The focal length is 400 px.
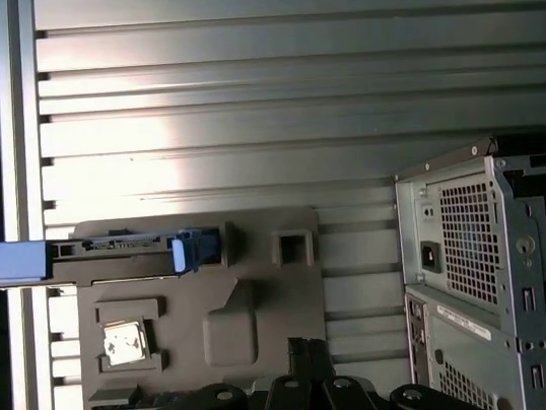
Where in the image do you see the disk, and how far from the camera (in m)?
(112, 249), 0.213 m

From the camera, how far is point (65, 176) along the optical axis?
0.370 meters

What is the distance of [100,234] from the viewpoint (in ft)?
1.169

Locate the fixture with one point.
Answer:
[254,300]

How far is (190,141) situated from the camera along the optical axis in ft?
1.218

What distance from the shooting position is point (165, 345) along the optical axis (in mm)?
358

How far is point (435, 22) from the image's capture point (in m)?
0.376

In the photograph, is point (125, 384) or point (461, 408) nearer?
point (461, 408)

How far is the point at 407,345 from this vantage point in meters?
0.364

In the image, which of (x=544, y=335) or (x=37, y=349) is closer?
(x=544, y=335)

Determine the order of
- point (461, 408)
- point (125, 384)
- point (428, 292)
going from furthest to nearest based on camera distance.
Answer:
point (125, 384), point (428, 292), point (461, 408)

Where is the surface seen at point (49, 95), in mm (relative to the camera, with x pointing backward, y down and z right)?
(-372, -101, -207)

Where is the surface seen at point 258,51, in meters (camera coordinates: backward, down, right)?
(-0.375, -0.144, -0.014)

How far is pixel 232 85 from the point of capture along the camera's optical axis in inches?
14.71

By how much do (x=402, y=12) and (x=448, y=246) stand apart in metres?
0.230

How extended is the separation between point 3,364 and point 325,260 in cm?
121.3

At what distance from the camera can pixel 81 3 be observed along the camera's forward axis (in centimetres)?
37.6

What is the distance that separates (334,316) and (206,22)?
0.298 m

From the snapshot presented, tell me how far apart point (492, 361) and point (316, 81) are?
26.8 cm
